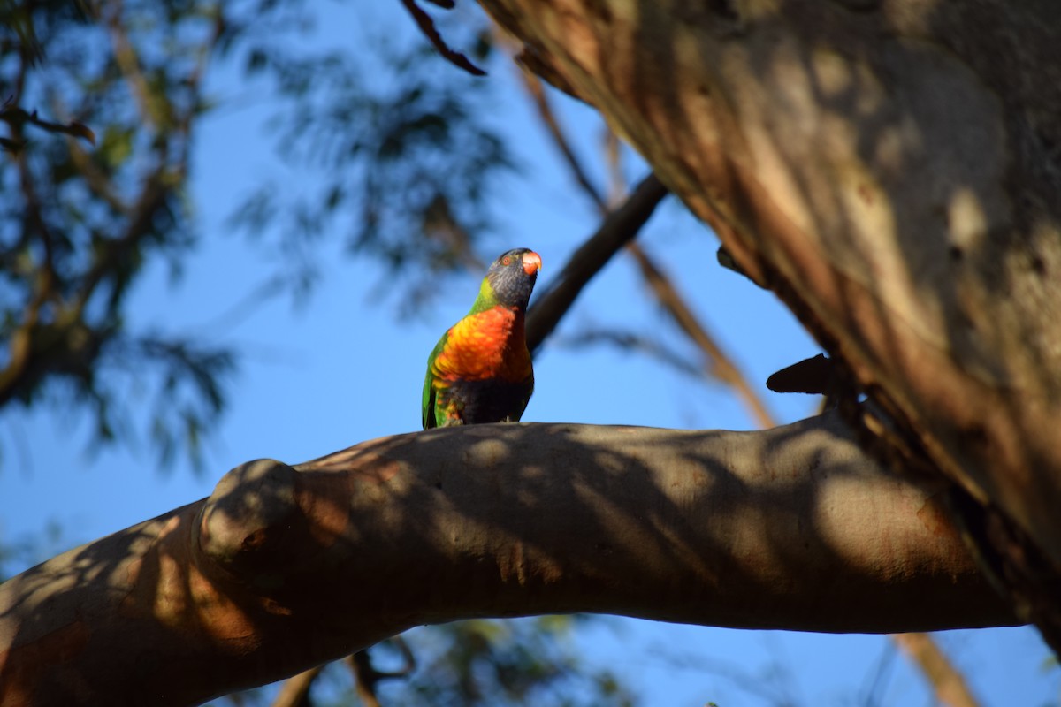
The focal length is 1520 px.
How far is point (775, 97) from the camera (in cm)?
62.0
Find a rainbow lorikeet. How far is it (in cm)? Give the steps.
Location: (486, 352)
Opposite edges: (456, 424), (526, 248)
Size in the image = √((526 - 456)² + (424 - 248)²) = 189 px
Physical size ≈ 15.5 cm
Distance = focal length · physical size / size in the image = 1520 · 15.5 / 189 = 124.7 cm
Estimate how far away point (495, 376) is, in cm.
121.8
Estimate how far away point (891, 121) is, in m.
0.615
